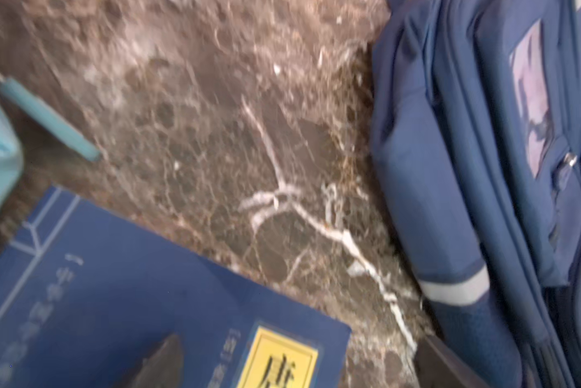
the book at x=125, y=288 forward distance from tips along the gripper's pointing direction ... 1 cm.
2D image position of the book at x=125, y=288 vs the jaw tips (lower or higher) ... Higher.
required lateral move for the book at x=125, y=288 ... Left.
